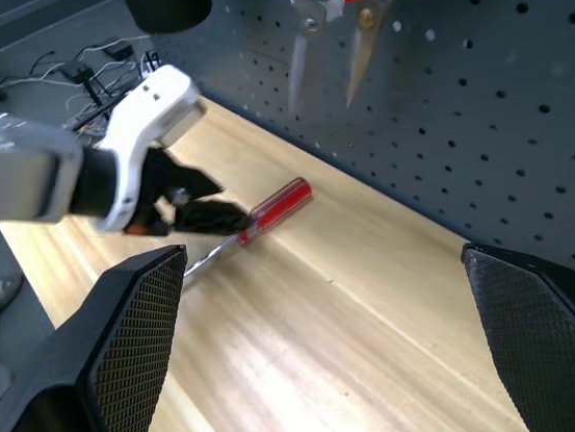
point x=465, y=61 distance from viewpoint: 24.7 cm
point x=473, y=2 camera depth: 21.8 cm
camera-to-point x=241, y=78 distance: 48.2 cm
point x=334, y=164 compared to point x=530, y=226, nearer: point x=530, y=226
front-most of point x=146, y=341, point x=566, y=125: point x=146, y=341
